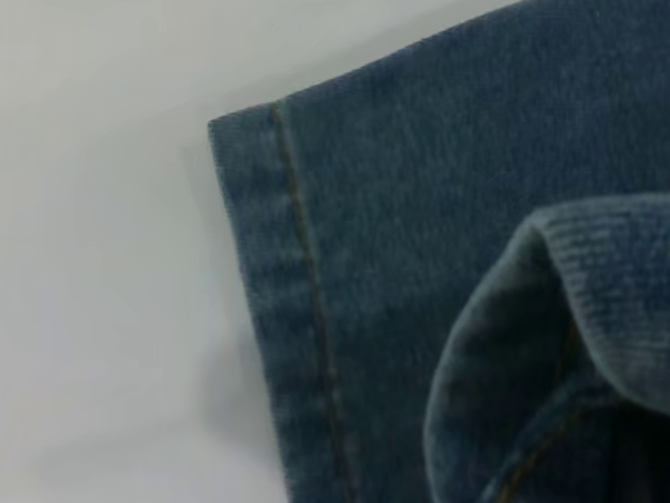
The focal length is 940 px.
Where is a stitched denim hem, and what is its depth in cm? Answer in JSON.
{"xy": [257, 175], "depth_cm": 22.6}
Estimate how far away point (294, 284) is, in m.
0.220
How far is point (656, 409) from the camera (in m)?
0.114
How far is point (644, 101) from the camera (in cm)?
22.2
